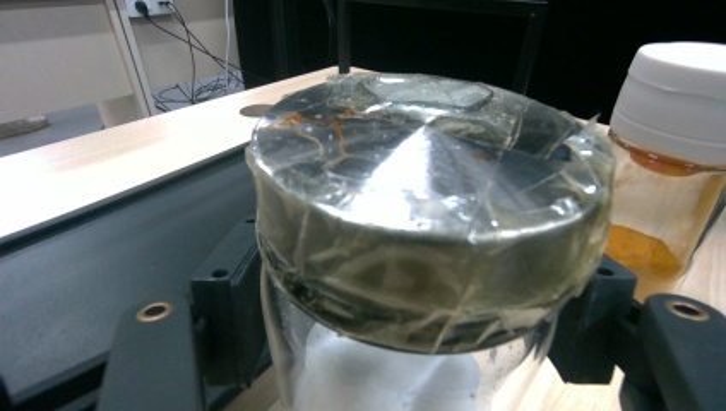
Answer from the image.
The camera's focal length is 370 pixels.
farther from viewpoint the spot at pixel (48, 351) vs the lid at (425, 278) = the spot at pixel (48, 351)
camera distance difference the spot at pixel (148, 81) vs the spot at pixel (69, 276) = 125.7 centimeters
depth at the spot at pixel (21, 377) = 15.4 centimeters
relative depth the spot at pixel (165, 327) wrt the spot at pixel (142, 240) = -16.7 centimeters
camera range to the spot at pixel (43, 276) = 20.2 centimeters
